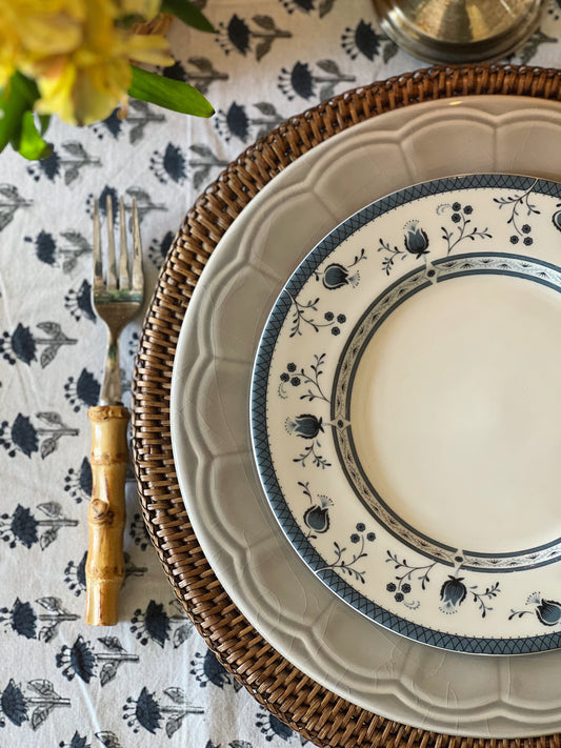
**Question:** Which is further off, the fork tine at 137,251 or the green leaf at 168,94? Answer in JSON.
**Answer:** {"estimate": "fork tine"}

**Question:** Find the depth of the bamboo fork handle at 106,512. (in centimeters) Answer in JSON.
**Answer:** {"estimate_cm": 48.6}

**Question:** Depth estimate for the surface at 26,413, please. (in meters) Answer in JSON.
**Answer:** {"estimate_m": 0.518}

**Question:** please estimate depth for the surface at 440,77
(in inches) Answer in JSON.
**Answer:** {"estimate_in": 18.1}

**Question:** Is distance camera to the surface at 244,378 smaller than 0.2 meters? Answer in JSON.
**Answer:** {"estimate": false}

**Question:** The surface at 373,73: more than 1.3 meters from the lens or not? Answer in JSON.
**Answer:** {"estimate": false}

